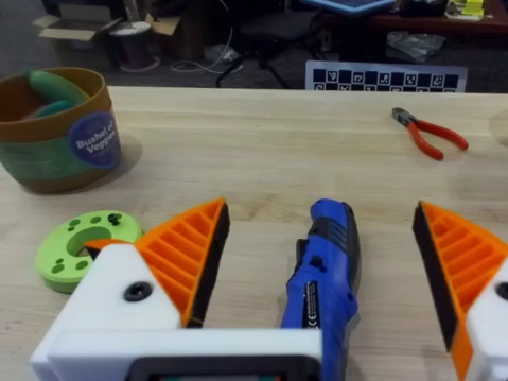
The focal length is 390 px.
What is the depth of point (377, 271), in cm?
35.5
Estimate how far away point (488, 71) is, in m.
2.88
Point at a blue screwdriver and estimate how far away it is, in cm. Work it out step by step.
Pixel: (322, 277)
Opposite edges: (286, 283), (355, 294)
Span in pixels = sqrt((355 - 286)^2 + (294 - 283)^2) = 70 px
Actual span ≈ 5.4 cm
Distance from the camera = focal length * actual span / span in pixels = 390 * 5.4 / 70 = 30.1 cm
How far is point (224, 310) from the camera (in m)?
0.32
